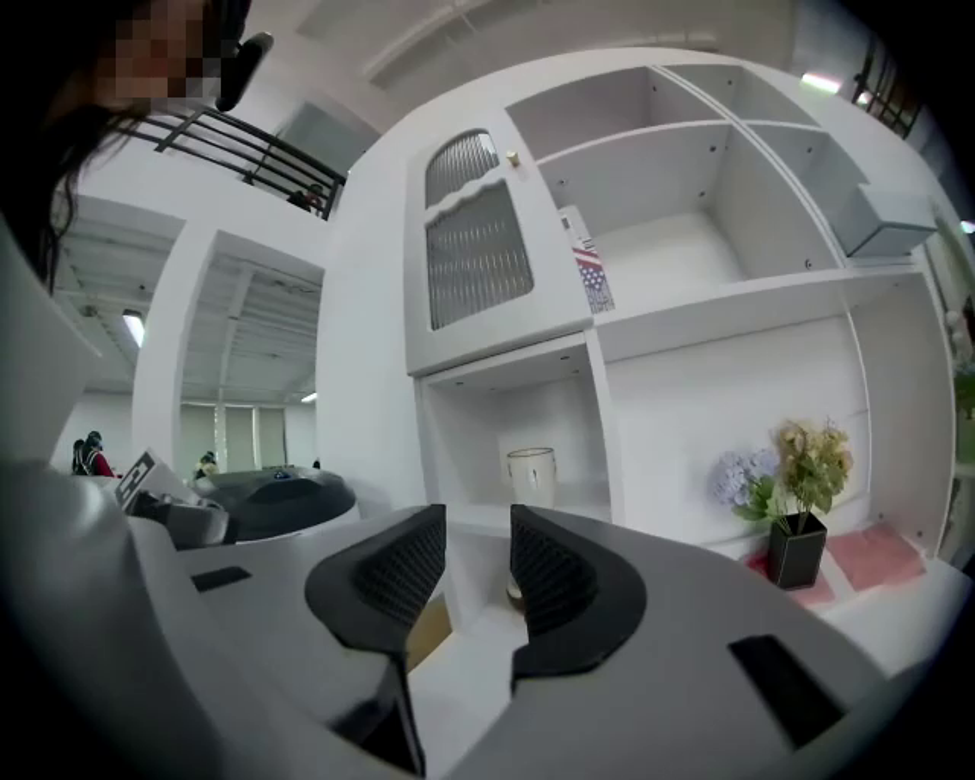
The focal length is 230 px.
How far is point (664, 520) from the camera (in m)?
0.369
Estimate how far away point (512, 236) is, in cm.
31.3
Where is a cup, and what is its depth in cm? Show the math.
Pixel: (530, 476)
Opposite edges: (508, 476), (555, 476)
Size in the image = 555 − 508 = 47 px
Real size ≈ 7.5 cm
Depth = focal length × real size ÷ size in the image = 230 × 7.5 ÷ 47 = 36.7 cm
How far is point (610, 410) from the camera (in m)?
0.245
